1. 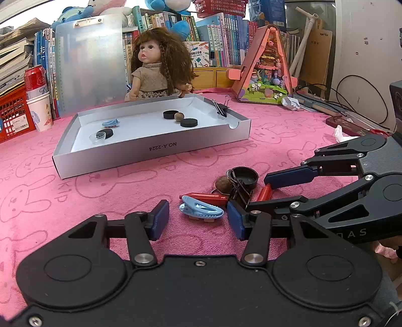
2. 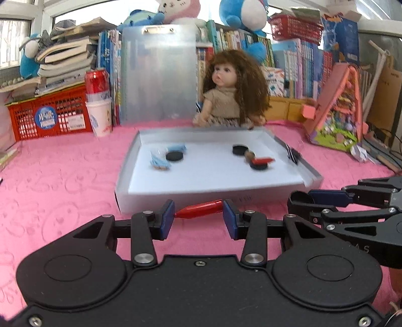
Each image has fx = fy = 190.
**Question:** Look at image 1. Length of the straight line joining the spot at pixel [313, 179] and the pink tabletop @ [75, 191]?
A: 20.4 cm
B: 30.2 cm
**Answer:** B

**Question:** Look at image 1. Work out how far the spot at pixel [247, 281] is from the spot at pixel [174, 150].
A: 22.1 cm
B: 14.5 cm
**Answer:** A

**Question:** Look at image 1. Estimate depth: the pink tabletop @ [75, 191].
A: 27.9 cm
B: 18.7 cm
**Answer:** B

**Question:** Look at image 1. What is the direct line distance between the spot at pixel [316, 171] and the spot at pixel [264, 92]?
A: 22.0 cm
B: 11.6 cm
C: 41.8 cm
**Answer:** C

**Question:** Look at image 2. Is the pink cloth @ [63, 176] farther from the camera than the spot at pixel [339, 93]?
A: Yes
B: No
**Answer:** B

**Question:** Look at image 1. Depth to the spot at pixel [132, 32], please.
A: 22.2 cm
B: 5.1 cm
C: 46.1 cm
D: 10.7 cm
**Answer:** C

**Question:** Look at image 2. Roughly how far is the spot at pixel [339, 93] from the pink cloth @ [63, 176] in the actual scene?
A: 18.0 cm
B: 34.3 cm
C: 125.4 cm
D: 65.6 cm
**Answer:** D

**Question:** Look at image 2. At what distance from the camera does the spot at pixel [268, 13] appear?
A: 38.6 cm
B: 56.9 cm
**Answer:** B

